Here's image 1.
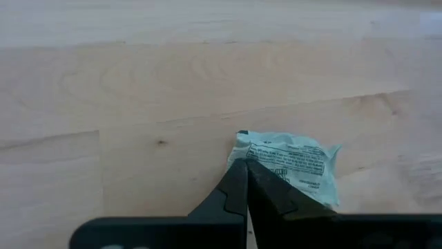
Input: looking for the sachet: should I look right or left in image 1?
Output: Right.
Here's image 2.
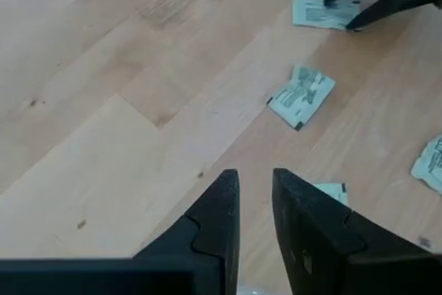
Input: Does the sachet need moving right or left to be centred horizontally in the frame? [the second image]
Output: Left.
